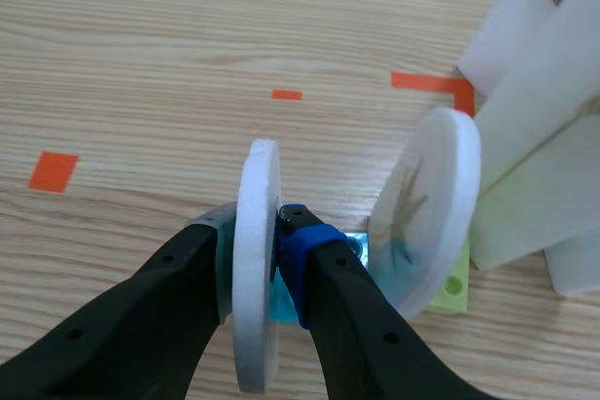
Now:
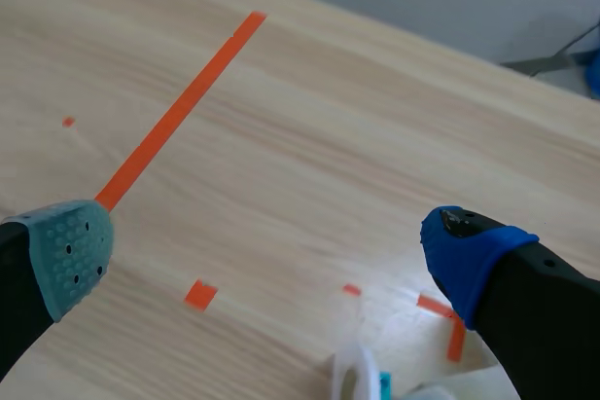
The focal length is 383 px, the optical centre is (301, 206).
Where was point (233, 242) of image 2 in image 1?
[87, 86]
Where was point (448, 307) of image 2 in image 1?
[436, 77]
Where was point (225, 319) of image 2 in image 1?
[99, 193]
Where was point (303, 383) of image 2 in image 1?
hidden
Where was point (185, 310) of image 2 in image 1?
[31, 200]
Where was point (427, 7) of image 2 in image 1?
out of view
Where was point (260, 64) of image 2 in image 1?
out of view
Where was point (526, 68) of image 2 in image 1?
out of view
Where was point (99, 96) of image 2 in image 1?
out of view
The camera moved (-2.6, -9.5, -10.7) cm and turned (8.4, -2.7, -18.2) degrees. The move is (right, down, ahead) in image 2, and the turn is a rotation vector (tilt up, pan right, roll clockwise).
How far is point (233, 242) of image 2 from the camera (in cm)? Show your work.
In image 1: (87, 86)
Lens distortion: small
Without the rotation = (87, 86) rotated by (-8.4, 2.7, 18.2) degrees = (155, 93)
Disparity in y = 93 - 242 = -149 px
Pixels from centre = 93 - 206 = -113 px
Depth = (focal length * move down - pixels from centre * move ahead) / disparity = (383 * (-9.5) - (-113) * (-10.7)) / (-149) = (-3638.5 - 1209.1) / (-149) = -4847.6 / (-149) = 32.5 cm
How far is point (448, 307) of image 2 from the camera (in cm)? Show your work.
In image 1: (436, 77)
Lens distortion: small
Without the rotation = (436, 77) rotated by (-8.4, 2.7, 18.2) degrees = (477, 184)
Disparity in y = 184 - 307 = -123 px
Pixels from centre = 184 - 206 = -22 px
Depth = (focal length * move down - pixels from centre * move ahead) / disparity = (383 * (-9.5) - (-22) * (-10.7)) / (-123) = (-3638.5 - 235.4) / (-123) = -3873.9 / (-123) = 31.5 cm
